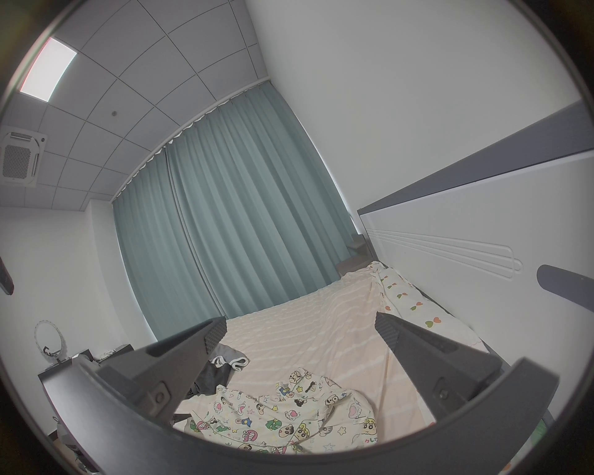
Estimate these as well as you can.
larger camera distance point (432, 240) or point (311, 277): point (311, 277)
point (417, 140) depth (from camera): 1 ft
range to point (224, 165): 5 ft
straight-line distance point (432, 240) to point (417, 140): 1 ft
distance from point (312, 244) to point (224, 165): 4 ft
